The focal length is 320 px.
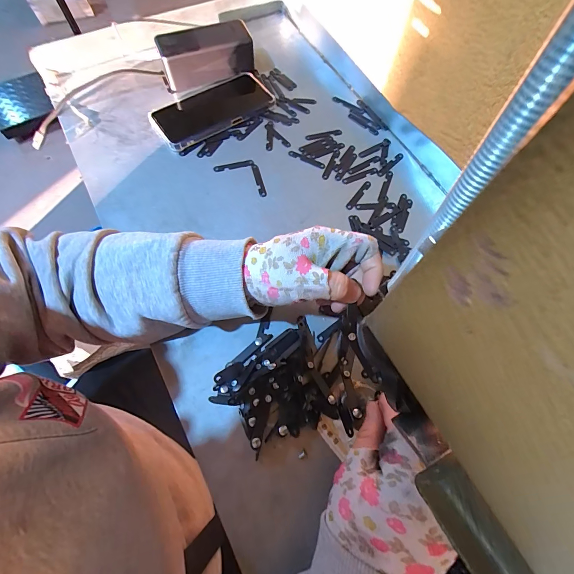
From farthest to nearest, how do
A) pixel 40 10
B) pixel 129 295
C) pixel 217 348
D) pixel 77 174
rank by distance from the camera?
pixel 40 10
pixel 77 174
pixel 217 348
pixel 129 295

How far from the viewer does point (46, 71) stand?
45.7cm

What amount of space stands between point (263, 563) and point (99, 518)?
0.13 meters

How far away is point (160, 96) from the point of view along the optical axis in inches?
18.42

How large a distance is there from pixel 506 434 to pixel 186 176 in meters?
0.41

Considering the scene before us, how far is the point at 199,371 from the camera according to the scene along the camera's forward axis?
0.31 meters

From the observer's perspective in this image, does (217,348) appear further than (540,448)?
Yes

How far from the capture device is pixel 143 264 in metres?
0.27

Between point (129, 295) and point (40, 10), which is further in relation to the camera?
point (40, 10)

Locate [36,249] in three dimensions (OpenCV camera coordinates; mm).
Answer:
(-215, -32, 277)

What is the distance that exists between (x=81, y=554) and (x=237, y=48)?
557 millimetres

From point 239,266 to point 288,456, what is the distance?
0.18 m

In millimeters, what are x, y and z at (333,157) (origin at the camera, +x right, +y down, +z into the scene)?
(61, -171, 423)

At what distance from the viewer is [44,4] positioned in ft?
5.33

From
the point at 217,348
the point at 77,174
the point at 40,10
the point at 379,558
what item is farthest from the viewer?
the point at 40,10

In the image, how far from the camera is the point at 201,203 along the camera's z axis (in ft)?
1.29

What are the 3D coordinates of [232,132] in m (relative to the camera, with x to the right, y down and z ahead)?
(-0.075, -0.210, 0.436)

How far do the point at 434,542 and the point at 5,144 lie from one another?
1.94 m

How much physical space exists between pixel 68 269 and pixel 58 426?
0.12 meters

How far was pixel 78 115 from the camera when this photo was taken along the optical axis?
445 millimetres

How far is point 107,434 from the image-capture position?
27.7 centimetres

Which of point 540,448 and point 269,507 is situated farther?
point 269,507

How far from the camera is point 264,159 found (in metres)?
0.42
